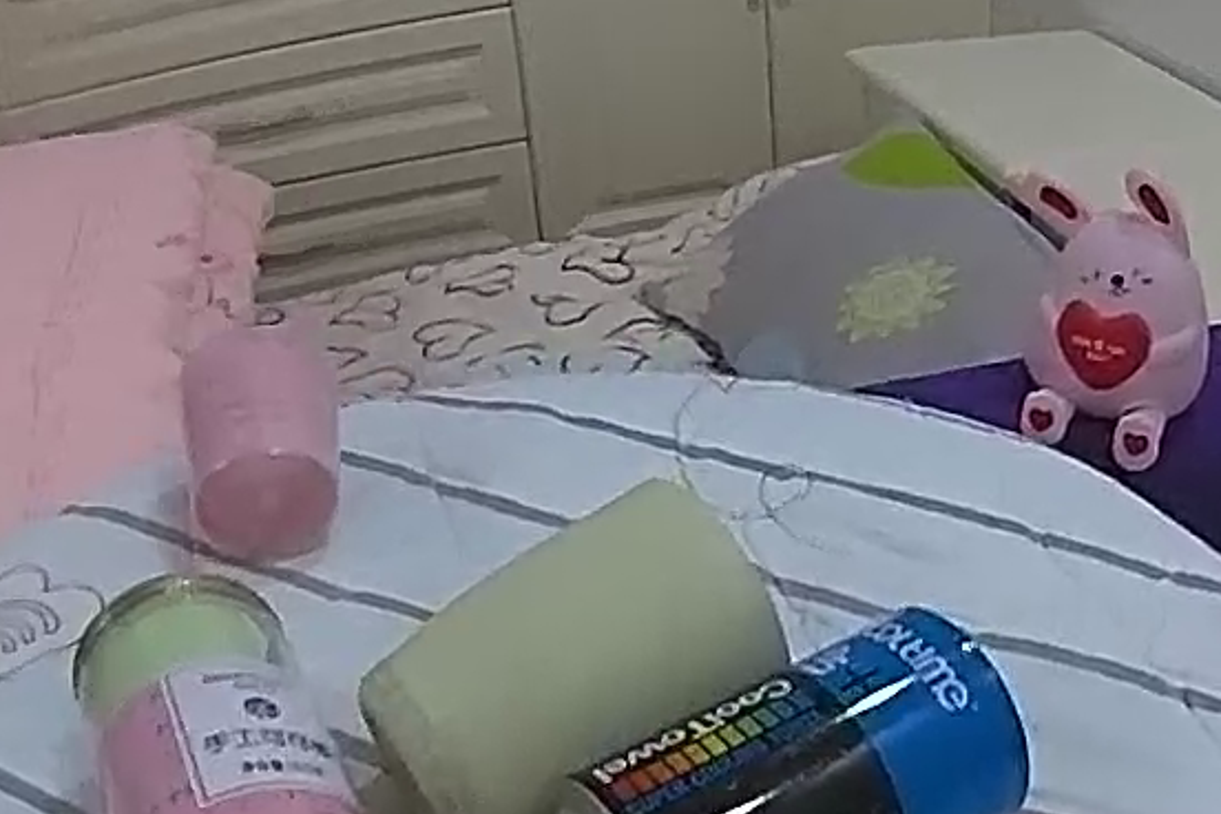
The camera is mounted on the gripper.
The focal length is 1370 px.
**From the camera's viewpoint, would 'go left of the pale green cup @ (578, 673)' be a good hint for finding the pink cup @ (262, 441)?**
yes

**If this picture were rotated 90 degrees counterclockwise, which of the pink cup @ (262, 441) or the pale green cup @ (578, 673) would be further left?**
the pink cup

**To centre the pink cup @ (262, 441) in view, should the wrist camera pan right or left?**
left

